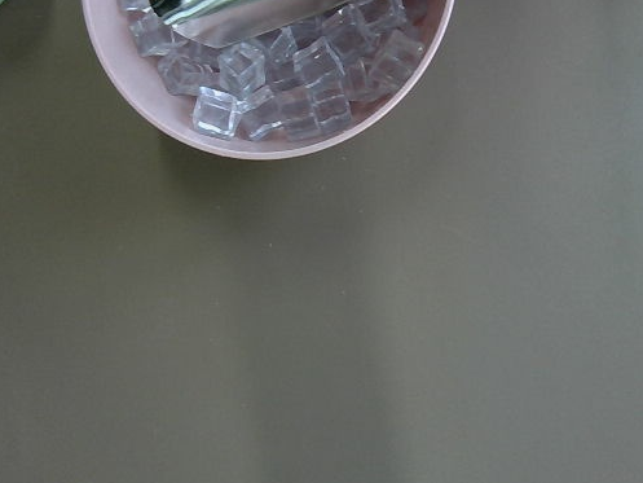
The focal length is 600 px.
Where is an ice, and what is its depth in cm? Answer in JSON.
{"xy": [216, 117], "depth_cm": 34.5}
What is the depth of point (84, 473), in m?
0.41
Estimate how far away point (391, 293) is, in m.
0.39
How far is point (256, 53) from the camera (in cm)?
34.5
